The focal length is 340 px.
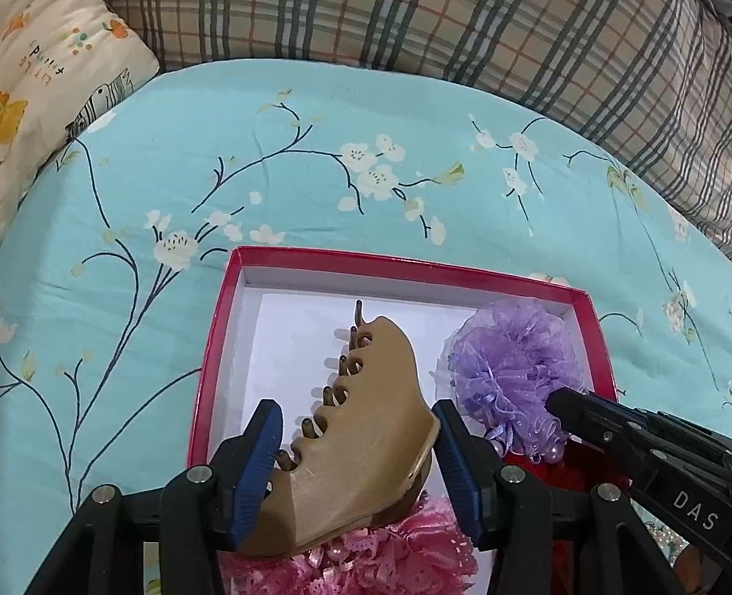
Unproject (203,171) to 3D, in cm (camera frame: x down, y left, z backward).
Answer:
(-7.8, 9.7, -18.2)

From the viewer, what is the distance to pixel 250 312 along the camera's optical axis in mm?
162

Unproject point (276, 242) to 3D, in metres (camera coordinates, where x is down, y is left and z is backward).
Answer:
(-0.030, 0.047, -0.177)

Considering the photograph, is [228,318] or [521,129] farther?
[521,129]

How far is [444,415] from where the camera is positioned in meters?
0.104

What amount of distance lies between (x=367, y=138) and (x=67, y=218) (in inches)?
8.14

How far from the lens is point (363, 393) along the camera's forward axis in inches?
4.81

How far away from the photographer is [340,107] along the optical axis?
0.224 metres

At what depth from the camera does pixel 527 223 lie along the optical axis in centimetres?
21.9

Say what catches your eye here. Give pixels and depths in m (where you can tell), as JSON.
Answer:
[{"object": "red-rimmed white box", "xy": [400, 266], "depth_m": 0.170}, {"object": "plaid pillow", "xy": [428, 15]}, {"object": "pink scrunchie", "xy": [361, 584], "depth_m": 0.083}]

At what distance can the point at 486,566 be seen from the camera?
119mm

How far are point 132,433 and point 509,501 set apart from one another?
0.488 feet

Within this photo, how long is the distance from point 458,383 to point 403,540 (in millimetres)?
82

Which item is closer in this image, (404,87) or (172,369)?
(172,369)

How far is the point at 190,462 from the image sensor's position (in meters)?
0.101

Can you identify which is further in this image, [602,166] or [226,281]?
[602,166]

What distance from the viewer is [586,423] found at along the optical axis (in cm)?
12.3

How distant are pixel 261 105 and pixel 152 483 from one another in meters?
0.242
